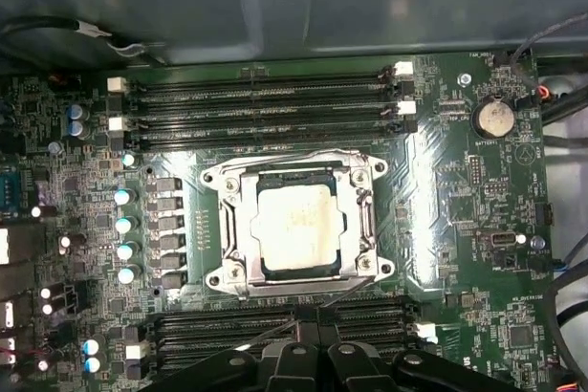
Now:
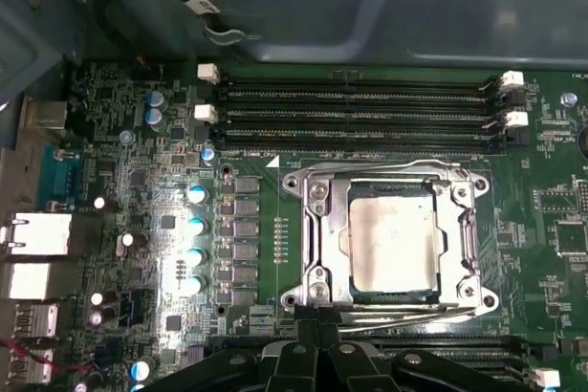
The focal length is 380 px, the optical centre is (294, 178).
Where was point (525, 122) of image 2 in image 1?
[413, 111]
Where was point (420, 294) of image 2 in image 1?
[323, 268]
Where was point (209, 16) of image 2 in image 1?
[106, 37]
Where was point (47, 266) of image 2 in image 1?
out of view
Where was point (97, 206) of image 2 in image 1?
[34, 215]
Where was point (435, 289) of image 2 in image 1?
[336, 263]
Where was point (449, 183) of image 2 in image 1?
[349, 169]
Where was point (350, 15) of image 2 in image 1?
[237, 25]
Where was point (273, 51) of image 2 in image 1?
[181, 54]
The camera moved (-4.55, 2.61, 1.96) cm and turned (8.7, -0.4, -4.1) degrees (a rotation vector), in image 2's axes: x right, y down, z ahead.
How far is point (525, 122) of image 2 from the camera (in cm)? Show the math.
In image 1: (413, 111)
Lens distortion: small
With the camera's turn undone = (413, 111) rotated by (-8.7, 0.4, 4.1) degrees = (417, 178)
Shift in x = 417 - 525 = -108 px
Pixels from centre = 417 - 294 = 123 px
Depth = (focal length · move right - pixels from centre · move ahead) / shift = (380 · (-4.55) - 123 · 1.96) / (-108) = (-1729 - 241.08) / (-108) = -1970.08 / (-108) = 18.2 cm
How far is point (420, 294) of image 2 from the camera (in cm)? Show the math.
In image 1: (323, 268)
Lens distortion: small
With the camera's turn undone = (323, 268) rotated by (-8.7, 0.4, 4.1) degrees = (318, 334)
Shift in x = 318 - 420 = -102 px
Pixels from centre = 318 - 294 = 24 px
Depth = (focal length · move right - pixels from centre · move ahead) / shift = (380 · (-4.55) - 24 · 1.96) / (-102) = (-1729 - 47.04) / (-102) = -1776.04 / (-102) = 17.4 cm
